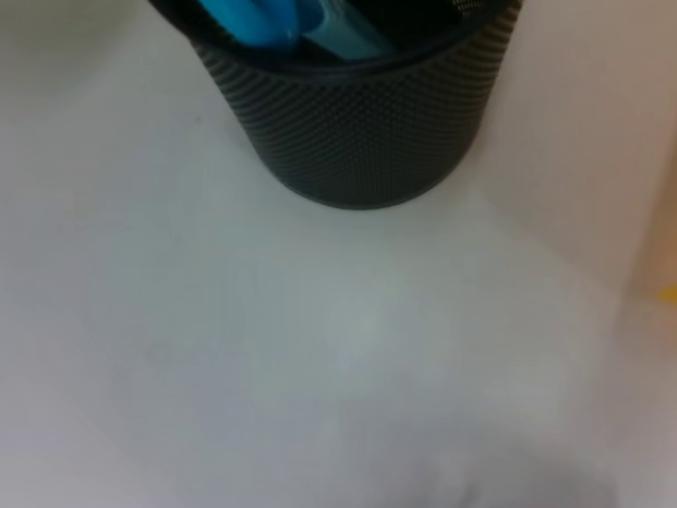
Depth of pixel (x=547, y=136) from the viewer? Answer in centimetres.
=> about 21.1 cm
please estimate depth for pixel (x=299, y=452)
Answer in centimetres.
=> about 19.9 cm
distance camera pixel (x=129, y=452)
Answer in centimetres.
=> about 20.3 cm
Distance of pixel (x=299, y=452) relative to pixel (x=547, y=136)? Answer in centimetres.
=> about 12.6 cm
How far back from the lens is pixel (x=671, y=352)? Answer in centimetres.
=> about 19.6 cm
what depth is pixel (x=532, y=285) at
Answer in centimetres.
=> about 20.3 cm
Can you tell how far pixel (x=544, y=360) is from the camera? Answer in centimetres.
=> about 19.9 cm
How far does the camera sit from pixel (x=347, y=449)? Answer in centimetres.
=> about 19.8 cm
